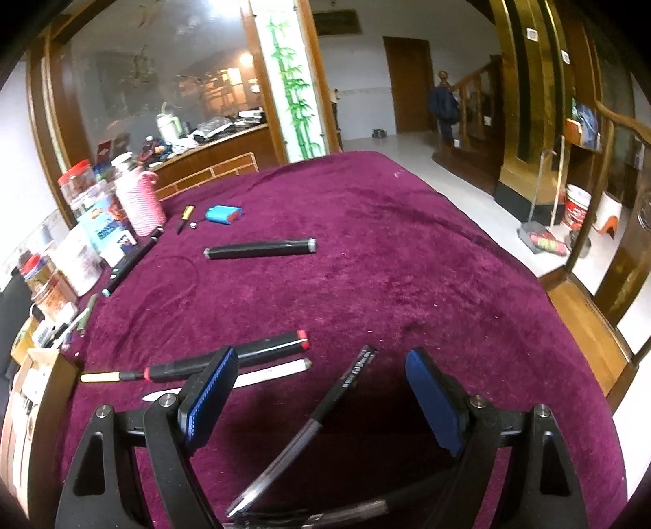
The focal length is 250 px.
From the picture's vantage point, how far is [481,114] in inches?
81.23

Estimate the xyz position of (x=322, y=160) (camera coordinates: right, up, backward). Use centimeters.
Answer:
(0.1, 27.8, -53.1)

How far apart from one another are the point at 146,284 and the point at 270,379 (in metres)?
0.255

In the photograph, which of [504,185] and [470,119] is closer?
[504,185]

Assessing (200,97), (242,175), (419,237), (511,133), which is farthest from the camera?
(511,133)

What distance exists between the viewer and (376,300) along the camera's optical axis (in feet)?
0.654

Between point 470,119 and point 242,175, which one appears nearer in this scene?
point 242,175

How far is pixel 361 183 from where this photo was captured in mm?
388

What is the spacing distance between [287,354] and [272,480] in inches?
3.48

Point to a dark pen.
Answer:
(359, 510)

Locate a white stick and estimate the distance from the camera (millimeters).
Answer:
(268, 373), 160 millimeters

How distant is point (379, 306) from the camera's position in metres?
0.195

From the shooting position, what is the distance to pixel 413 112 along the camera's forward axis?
11.757 feet

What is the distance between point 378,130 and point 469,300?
4478 mm

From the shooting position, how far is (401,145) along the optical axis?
10.694ft

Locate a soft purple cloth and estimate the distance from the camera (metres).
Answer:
(407, 252), 0.238 metres

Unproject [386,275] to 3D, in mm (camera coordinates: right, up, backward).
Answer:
(58, 4, -219)

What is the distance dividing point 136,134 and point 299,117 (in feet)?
3.050

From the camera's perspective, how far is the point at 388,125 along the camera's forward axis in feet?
12.257

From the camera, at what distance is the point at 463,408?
0.066 meters

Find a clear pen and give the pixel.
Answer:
(309, 427)

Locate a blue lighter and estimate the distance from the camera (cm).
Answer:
[222, 215], 36.7 cm
